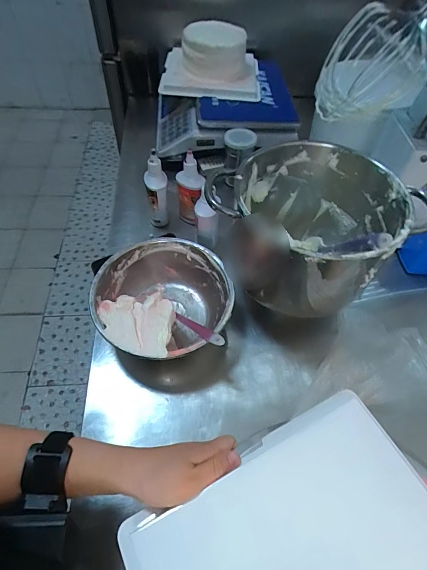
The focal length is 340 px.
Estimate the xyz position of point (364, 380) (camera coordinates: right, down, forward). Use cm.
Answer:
(21.8, 13.7, 48.5)

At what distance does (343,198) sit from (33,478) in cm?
55.0

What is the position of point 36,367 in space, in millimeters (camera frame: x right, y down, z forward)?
(-675, 314, 1285)

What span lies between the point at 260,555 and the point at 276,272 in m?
0.338

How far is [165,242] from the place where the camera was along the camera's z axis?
0.564 meters

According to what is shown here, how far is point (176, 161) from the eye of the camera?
0.769m

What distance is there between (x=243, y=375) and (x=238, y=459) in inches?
7.63

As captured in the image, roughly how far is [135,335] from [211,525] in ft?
0.795

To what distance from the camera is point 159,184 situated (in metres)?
0.617

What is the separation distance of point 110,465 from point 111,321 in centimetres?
20.7

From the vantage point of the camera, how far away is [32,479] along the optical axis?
0.959ft

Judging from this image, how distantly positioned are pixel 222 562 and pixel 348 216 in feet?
1.643

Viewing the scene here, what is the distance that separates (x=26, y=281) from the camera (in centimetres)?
149.7

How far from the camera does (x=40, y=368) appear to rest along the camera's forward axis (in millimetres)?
1285

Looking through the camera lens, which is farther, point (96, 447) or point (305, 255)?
point (305, 255)

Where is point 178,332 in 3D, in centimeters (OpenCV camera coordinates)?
(-5.9, 7.9, 56.3)

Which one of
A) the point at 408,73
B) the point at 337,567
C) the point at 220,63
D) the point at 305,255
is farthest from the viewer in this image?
the point at 220,63

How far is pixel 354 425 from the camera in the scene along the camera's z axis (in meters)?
0.341

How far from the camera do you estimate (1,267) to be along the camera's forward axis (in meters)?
1.507

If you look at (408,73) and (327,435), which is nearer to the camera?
(327,435)

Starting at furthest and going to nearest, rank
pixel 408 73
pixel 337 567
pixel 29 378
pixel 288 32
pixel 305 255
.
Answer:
pixel 29 378
pixel 288 32
pixel 408 73
pixel 305 255
pixel 337 567

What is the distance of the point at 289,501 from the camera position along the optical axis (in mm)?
308

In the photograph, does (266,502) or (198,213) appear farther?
(198,213)
